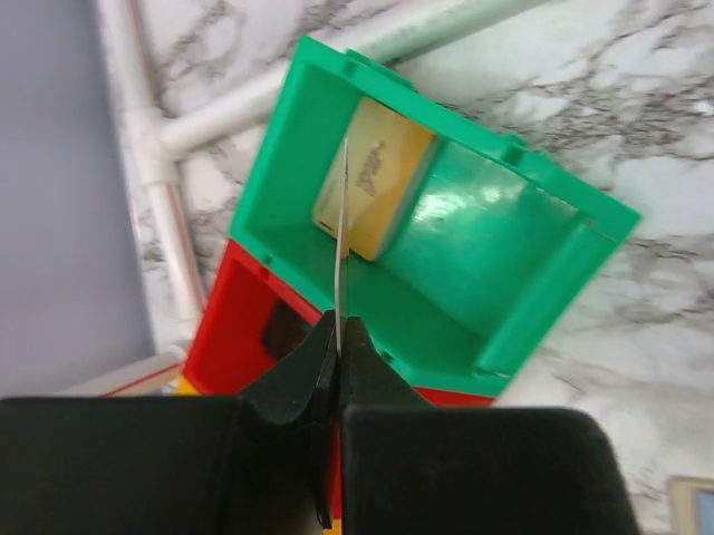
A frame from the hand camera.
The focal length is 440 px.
(1) the depth at point column 647, row 231? No need to be exact.
Solution: ~223 mm
(2) the depth at point column 85, row 337? No need to be exact.
Solution: ~454 mm
(3) the depth at point column 111, row 152? No need to be exact.
Solution: ~481 mm
